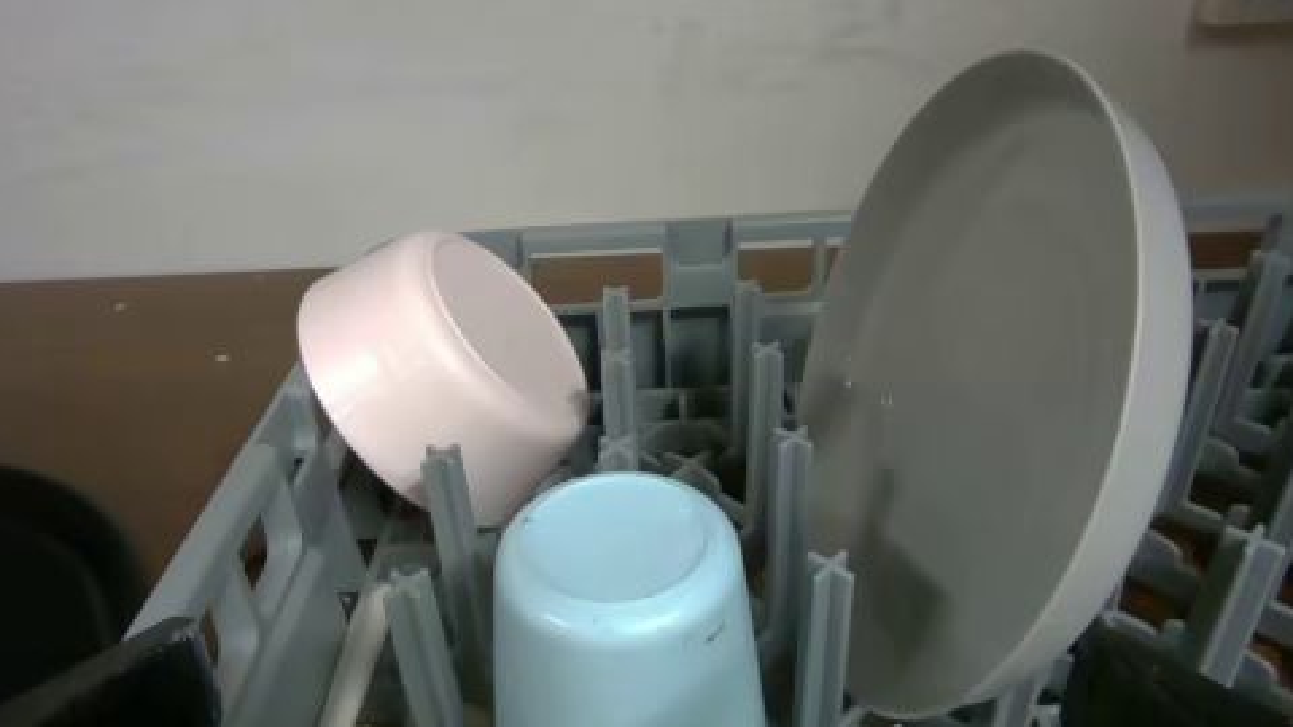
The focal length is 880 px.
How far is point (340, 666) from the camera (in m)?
0.294
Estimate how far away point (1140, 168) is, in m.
0.181
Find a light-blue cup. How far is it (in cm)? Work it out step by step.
Location: (620, 601)
Edge pixels: (496, 654), (755, 654)
Size in the image = 755 - 496 = 259 px
True size ~ 6.1 cm
Depth = focal length * true size / size in the image = 880 * 6.1 / 259 = 20.7 cm
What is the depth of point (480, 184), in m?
0.616
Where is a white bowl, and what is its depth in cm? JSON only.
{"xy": [440, 362], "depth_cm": 29.6}
